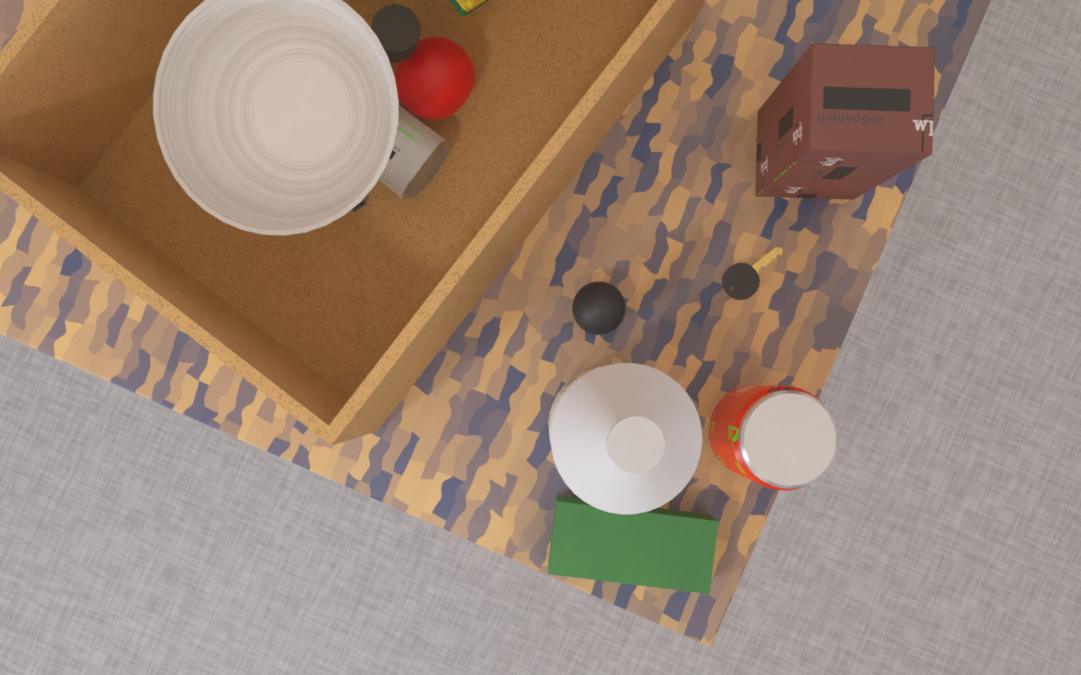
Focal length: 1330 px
In terms of distance to the camera, which is greater: pixel (x=379, y=0) or the bowl at (x=275, y=111)?

Pixel (x=379, y=0).

Can you tell how far the cylinder at (x=397, y=31) is from the camera (cm)?

93.0cm.

The key at (x=746, y=276) is how far from the camera (cm)?

100.8cm.

What depth does the camera see pixel (x=339, y=335) at (cm)?

100.7cm.

